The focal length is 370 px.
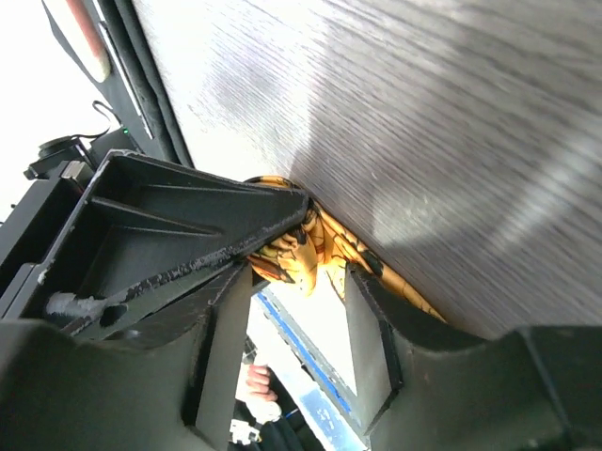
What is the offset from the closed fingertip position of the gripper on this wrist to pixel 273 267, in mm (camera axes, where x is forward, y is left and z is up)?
(1, 9, 1)

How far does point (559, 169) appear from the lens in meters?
0.063

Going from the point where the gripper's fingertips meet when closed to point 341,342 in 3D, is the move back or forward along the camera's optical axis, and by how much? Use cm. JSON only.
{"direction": "forward", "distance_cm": 8.7}

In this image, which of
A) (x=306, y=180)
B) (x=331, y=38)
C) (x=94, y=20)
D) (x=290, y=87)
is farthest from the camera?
(x=94, y=20)

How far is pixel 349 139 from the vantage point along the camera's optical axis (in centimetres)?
11.0

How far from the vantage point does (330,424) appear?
18.93 inches

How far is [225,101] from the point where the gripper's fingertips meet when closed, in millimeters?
89

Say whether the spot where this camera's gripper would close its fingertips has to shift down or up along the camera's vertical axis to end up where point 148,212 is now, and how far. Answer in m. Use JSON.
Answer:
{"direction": "up", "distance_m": 0.023}

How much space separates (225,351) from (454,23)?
0.303ft

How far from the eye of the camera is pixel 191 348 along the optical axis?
7.0 cm

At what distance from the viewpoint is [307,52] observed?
104mm

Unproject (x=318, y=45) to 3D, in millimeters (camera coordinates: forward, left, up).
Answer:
(98, -4, 48)

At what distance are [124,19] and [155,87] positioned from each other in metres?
0.048

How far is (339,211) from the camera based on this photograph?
0.462 ft

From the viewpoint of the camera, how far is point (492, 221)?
0.081 m

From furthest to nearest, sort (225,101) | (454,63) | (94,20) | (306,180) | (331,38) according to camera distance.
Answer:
(94,20) > (225,101) > (306,180) > (331,38) > (454,63)

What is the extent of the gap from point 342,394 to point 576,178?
311 millimetres

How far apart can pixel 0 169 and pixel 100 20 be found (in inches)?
23.68

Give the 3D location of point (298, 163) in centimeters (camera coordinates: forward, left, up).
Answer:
(14.8, 0.2, 2.5)

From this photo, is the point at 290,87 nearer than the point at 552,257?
No

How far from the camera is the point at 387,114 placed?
0.091 m

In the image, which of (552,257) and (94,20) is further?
(94,20)

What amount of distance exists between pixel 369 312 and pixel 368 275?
0.031 m

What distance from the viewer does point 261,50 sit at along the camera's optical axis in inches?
4.87

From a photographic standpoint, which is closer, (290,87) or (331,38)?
(331,38)

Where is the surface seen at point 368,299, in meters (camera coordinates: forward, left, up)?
(0.100, -0.018, -0.020)

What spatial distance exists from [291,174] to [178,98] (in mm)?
133
